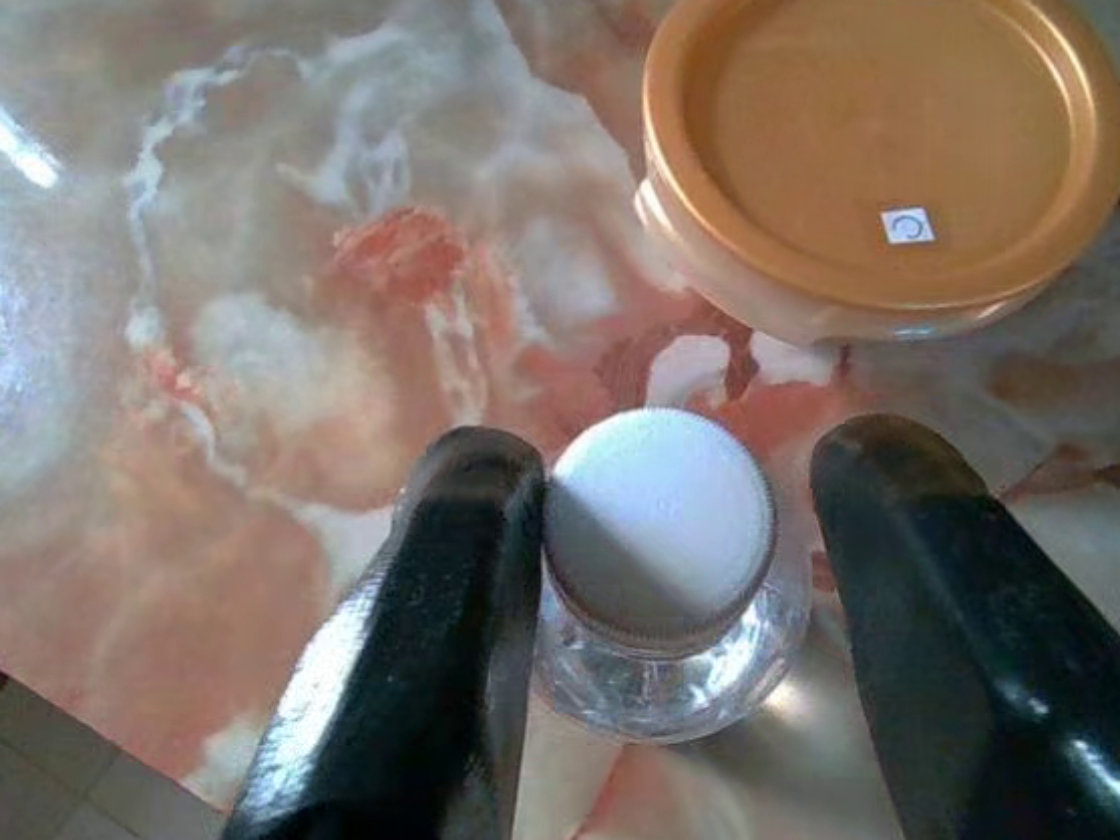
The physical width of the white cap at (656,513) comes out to 27 millimetres.
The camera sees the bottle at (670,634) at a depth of 94 millimetres.
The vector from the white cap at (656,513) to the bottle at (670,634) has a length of 14 millimetres.
